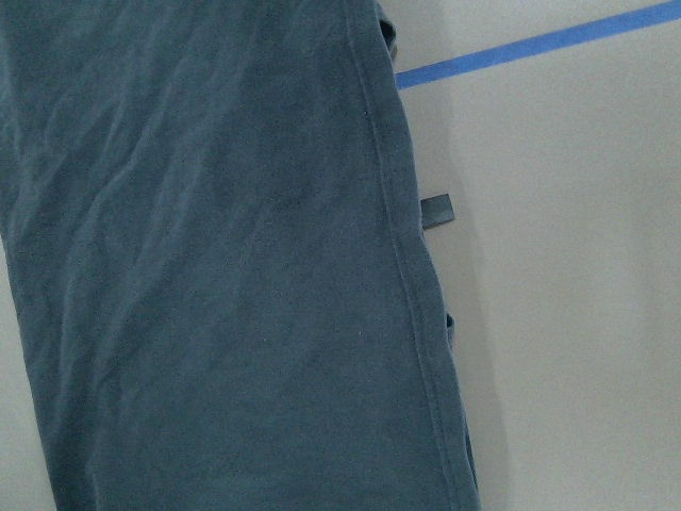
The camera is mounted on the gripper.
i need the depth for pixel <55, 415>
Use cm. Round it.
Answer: Around 40 cm
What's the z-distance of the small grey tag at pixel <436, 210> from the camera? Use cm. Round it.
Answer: Around 30 cm
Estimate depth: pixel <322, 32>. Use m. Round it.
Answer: Around 0.31 m
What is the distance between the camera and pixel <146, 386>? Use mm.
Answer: Around 368 mm
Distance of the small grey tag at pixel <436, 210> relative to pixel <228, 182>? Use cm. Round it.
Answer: Around 14 cm
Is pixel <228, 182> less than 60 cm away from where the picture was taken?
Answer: Yep
